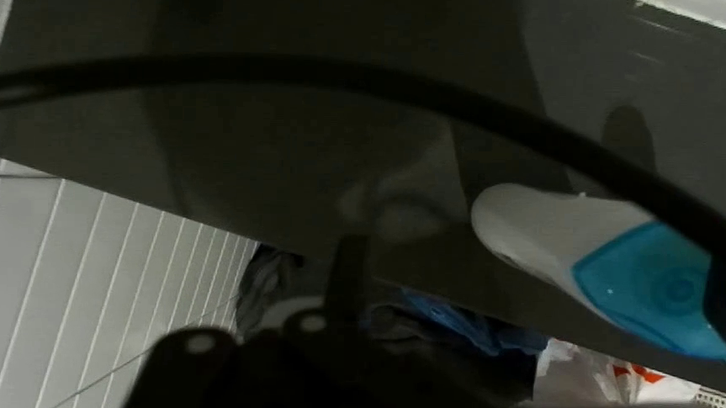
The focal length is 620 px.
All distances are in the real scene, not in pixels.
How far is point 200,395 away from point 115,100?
331mm

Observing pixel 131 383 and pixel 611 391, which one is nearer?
pixel 131 383

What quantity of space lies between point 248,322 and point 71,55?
0.997 m

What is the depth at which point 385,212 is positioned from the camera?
1.223 feet

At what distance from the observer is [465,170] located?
1.208 feet

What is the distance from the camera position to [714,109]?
0.352 metres

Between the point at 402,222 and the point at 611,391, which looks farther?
the point at 611,391

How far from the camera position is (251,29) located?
37.9 centimetres

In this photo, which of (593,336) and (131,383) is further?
(131,383)

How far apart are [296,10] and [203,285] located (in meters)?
0.726

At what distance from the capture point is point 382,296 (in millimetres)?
1309

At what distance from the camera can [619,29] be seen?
356 millimetres

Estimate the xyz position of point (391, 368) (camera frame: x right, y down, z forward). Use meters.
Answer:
(0.004, 0.025, 0.094)

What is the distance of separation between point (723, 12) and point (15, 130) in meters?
0.423

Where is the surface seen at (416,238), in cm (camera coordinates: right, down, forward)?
(3.3, 2.1, 37.1)

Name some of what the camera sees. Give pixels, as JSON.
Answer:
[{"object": "cable", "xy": [265, 69]}]

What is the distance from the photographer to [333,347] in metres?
0.107

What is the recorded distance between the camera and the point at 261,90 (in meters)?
0.379
